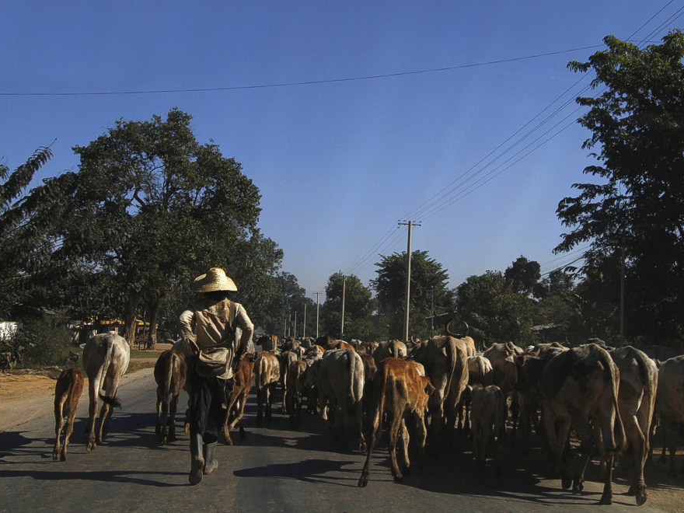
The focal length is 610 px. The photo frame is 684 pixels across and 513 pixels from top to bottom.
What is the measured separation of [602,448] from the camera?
6705mm

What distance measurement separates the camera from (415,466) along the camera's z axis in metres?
7.84

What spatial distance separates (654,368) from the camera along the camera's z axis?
7.30m

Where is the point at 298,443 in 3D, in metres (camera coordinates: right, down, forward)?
(-0.67, 2.88, 9.37)

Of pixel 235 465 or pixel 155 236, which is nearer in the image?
pixel 235 465

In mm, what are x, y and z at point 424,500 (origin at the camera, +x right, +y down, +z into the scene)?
(827, 2468, 6220)

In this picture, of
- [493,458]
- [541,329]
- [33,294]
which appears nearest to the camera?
[493,458]

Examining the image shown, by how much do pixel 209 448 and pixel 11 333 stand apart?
70.3ft

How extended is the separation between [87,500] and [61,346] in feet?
74.5

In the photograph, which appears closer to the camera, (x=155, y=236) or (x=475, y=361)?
(x=475, y=361)

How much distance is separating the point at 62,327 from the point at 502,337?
23508mm

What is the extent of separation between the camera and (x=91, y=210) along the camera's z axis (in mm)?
24377

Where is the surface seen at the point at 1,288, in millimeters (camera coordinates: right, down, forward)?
(-11990, 1136, 20986)

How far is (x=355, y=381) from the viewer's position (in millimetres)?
9274

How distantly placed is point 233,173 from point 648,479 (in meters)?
32.4

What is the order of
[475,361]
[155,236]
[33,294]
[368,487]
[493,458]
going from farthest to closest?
[155,236] > [33,294] > [475,361] > [493,458] > [368,487]

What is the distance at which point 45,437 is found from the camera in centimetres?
912

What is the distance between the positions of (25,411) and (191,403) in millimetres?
7420

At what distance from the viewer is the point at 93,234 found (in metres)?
23.0

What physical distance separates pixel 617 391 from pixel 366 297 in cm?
7055

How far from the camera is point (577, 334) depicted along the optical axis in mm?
37786

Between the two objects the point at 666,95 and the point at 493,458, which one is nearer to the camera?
the point at 493,458

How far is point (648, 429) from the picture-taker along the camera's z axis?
23.5ft
